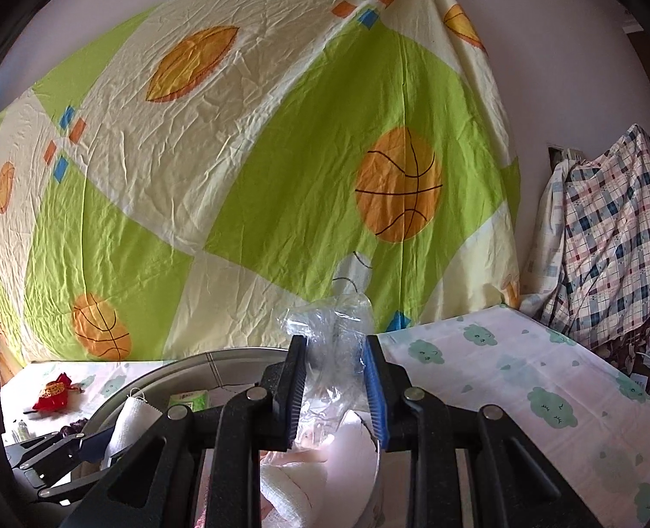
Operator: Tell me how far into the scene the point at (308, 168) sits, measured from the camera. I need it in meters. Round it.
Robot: Approx. 0.35 m
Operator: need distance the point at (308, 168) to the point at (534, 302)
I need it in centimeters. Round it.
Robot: Approx. 45 cm
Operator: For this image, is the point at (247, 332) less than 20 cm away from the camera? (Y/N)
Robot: N
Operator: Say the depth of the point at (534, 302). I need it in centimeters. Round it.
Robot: Approx. 37 cm
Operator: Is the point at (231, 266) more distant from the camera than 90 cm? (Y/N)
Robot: N
